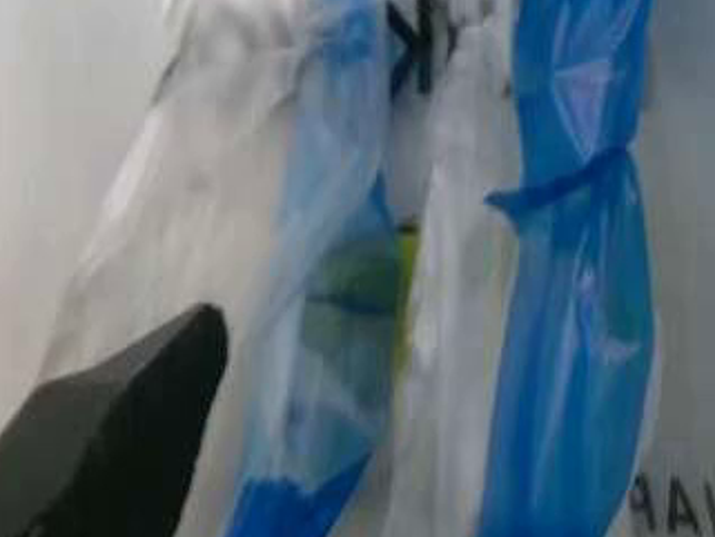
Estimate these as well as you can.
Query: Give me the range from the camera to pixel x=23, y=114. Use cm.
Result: 61.2 cm
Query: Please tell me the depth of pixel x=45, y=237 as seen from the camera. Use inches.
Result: 24.2 in
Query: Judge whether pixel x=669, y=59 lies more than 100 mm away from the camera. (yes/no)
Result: yes
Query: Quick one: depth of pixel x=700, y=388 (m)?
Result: 0.213 m
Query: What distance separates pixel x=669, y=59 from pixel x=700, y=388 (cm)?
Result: 7.7 cm
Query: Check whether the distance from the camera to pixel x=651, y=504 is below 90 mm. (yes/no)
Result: no
